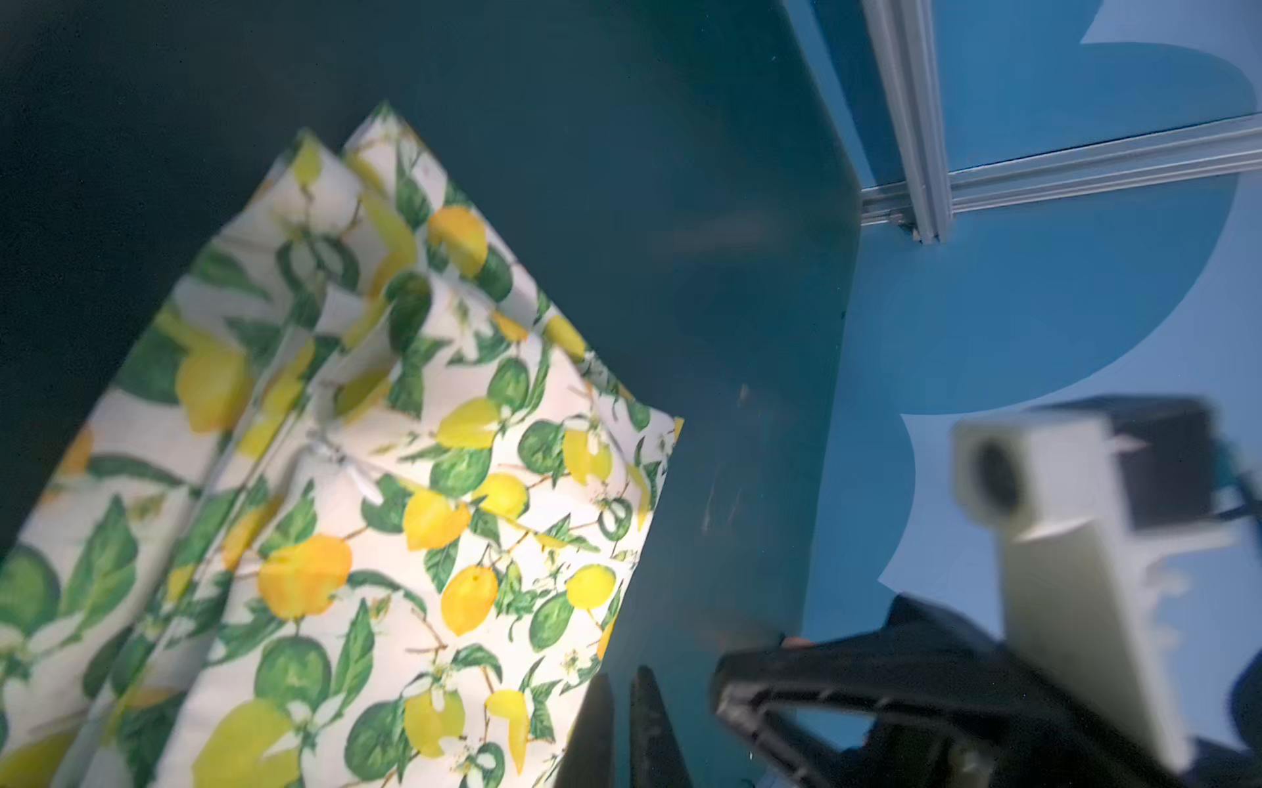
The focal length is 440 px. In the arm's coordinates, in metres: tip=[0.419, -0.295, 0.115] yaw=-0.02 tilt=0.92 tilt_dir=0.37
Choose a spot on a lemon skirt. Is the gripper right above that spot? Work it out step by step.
Lemon skirt: pixel (409, 478)
Where the gripper would land: (424, 567)
Gap right in the picture ≈ -0.004 m
Gap up in the picture ≈ 0.029 m
Picture right, in the arm's axes = (cos(yaw), sin(yaw)) = (cos(-0.02), sin(-0.02)) = (1.000, -0.020)
Picture up, in the arm's axes = (-sin(yaw), cos(yaw)) = (0.020, 1.000)
Move = gap right × picture right + gap up × picture up = -0.004 × (1.000, -0.020) + 0.029 × (0.020, 1.000) = (-0.003, 0.029) m
New position = tip + move = (0.419, -0.295) + (-0.003, 0.029) = (0.416, -0.266) m
Distance to move = √((-0.003)² + 0.029²) = 0.029 m
Lined up (within 0.02 m)? 0.029 ≥ 0.02, so no
